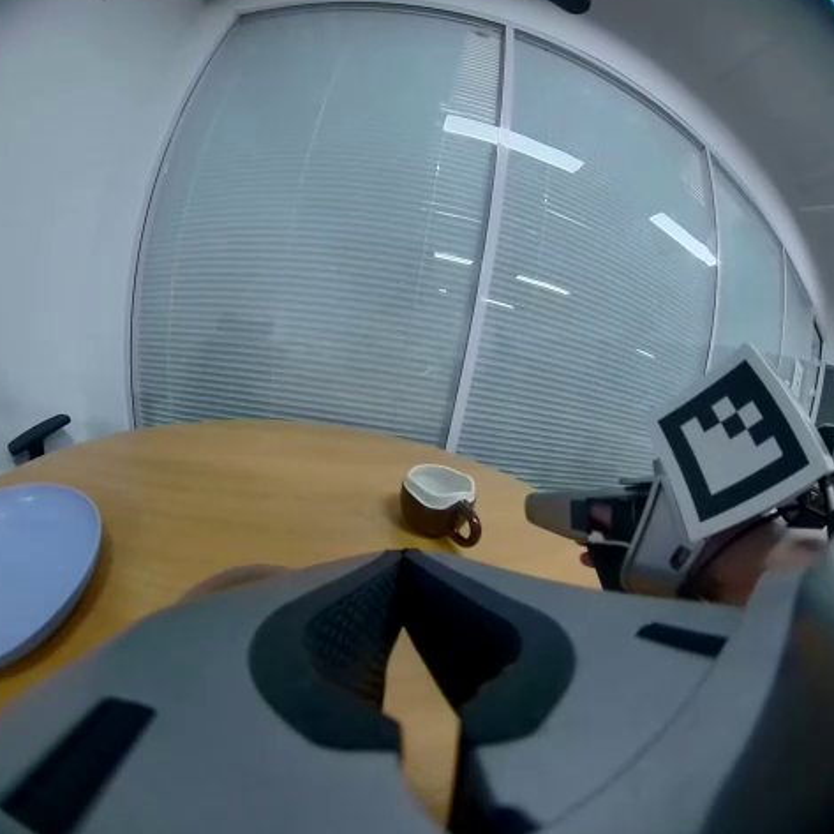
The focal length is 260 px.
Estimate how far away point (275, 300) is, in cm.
62.0
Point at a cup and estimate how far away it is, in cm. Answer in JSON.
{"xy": [438, 496], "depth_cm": 30.5}
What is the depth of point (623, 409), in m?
0.742
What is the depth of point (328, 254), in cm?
59.5
